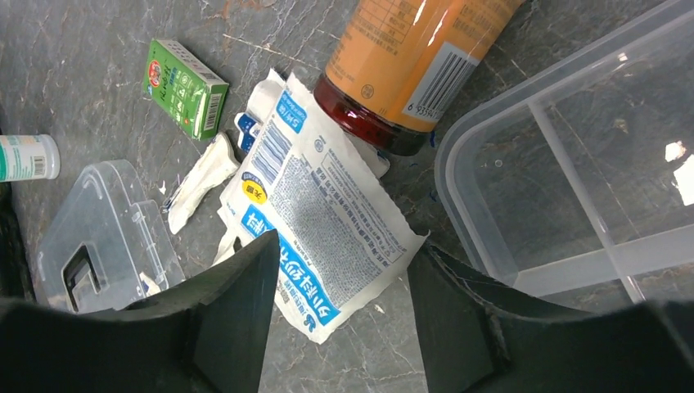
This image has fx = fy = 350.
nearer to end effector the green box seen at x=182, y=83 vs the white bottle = green box
